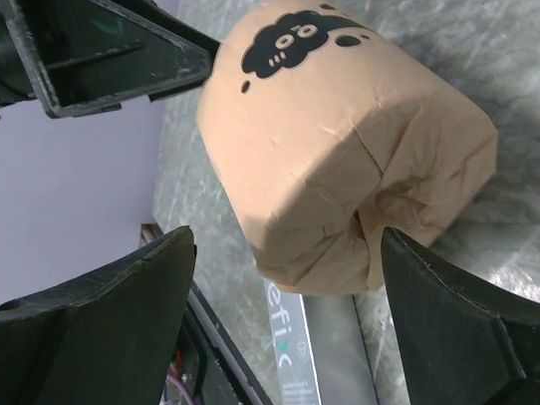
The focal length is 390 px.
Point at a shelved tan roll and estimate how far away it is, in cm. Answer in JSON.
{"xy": [338, 141], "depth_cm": 12.4}
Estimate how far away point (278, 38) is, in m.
0.165
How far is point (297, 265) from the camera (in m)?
0.155
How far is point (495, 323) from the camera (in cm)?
6.2
